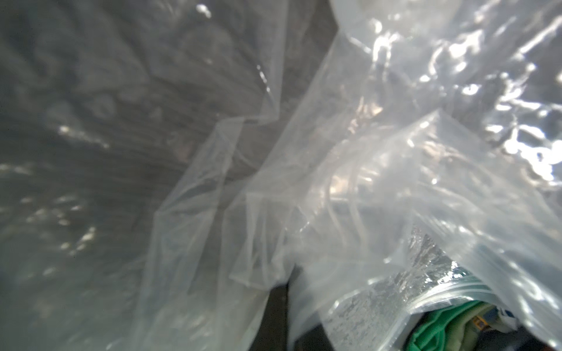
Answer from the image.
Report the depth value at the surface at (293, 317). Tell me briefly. It's 68 mm away.
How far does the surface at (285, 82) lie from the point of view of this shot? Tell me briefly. Maybe 66 mm.
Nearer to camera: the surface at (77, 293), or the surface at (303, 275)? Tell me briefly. the surface at (77, 293)
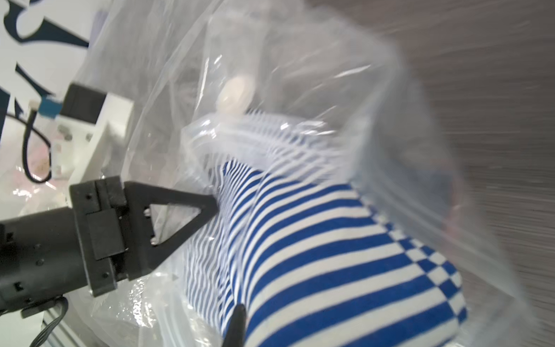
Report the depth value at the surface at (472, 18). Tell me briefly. It's 205 mm away.
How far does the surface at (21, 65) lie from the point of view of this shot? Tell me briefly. Maybe 455 mm.
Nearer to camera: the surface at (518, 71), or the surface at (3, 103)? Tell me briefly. the surface at (518, 71)
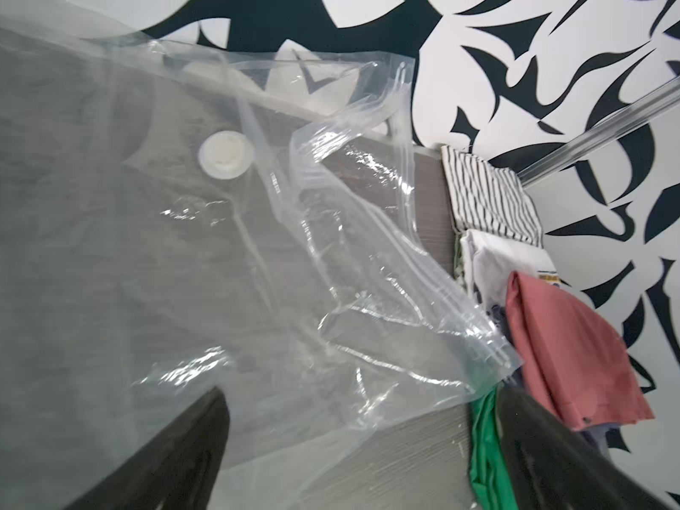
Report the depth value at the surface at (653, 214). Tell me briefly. It's 524 mm away.
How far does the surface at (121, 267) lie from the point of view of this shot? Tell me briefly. Maybe 260 mm.
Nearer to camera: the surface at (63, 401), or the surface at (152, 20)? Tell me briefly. the surface at (63, 401)
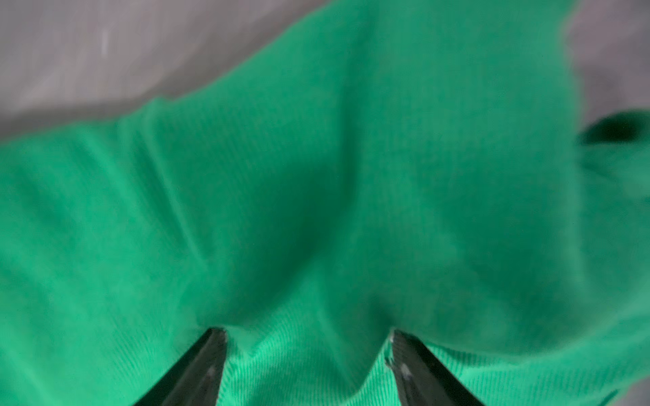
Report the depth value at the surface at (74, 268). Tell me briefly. It's 93 mm away.
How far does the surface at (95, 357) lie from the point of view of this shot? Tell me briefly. Maybe 101 mm.
